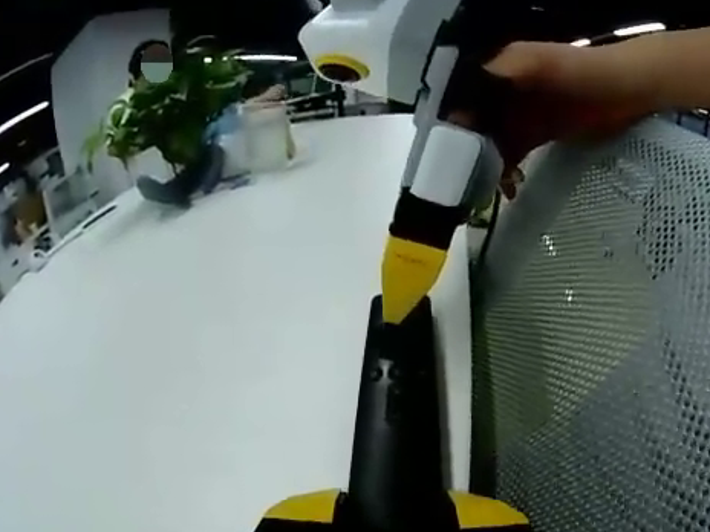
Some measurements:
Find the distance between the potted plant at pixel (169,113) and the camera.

around 50 centimetres

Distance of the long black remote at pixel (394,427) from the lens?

around 12 centimetres

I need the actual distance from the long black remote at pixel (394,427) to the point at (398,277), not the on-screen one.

around 6 centimetres

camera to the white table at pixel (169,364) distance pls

around 20 centimetres

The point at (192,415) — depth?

around 16 centimetres

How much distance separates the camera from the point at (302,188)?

around 47 centimetres

